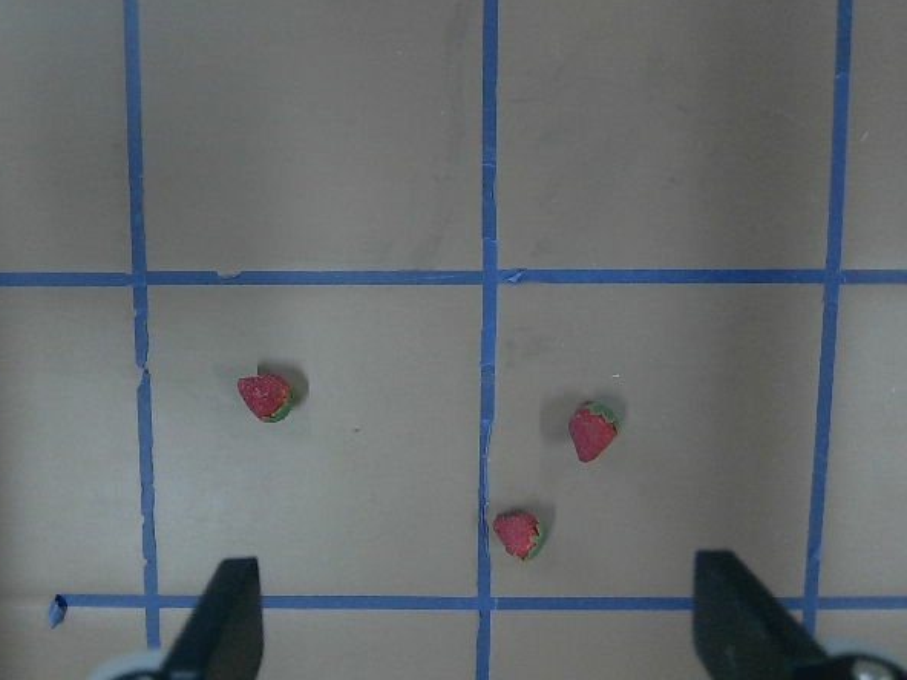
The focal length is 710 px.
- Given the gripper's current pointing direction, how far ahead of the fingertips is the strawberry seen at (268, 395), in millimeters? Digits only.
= 315
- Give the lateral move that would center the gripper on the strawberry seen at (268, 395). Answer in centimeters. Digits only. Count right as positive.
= -11.6
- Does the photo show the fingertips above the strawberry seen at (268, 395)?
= no
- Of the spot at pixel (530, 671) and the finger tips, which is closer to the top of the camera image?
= the finger tips
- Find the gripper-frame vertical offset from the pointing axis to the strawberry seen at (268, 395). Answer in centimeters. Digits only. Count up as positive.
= -3.0
